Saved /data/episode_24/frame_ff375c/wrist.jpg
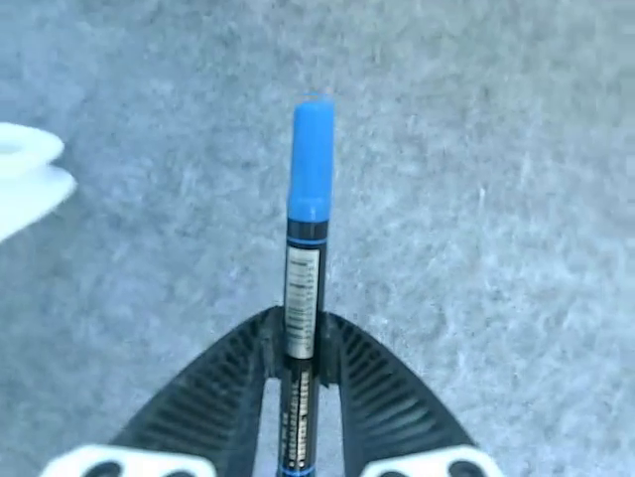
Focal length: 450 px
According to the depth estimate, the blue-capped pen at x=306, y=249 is 115mm from the camera.
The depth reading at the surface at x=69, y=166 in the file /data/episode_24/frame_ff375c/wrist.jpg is 195mm.
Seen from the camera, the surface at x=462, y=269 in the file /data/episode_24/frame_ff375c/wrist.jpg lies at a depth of 196mm.
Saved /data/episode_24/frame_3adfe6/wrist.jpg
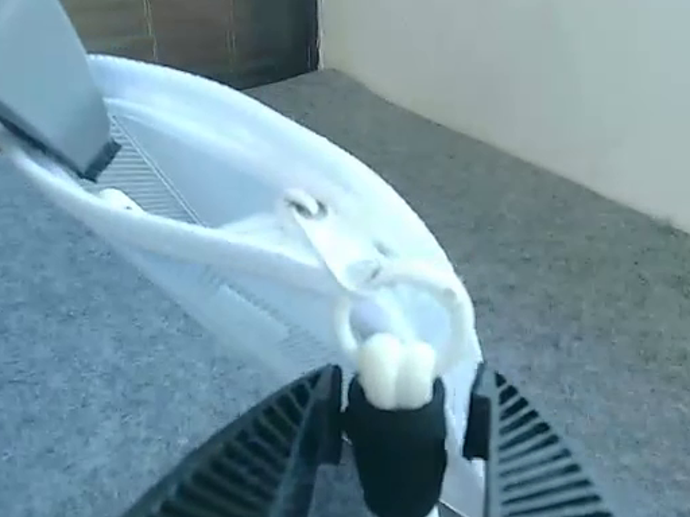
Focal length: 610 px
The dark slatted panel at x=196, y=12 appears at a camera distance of 668mm.
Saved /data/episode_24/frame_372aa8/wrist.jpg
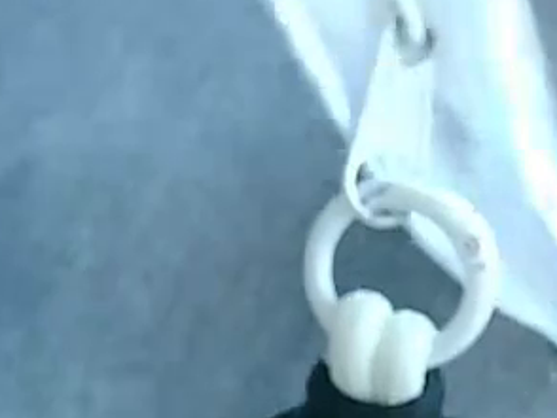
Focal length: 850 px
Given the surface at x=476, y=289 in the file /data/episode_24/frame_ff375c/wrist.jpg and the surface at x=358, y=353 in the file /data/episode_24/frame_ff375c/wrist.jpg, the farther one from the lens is the surface at x=476, y=289 in the file /data/episode_24/frame_ff375c/wrist.jpg.
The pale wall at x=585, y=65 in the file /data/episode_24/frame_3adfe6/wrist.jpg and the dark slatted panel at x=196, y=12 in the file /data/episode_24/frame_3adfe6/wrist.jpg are 415mm apart.
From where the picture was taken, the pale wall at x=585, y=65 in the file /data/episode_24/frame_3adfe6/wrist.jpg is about 470mm away.
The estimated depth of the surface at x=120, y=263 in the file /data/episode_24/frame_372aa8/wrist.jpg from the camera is 275mm.
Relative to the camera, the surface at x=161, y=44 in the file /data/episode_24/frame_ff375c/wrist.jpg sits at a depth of 191mm.
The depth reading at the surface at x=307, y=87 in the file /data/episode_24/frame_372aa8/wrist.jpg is 323mm.
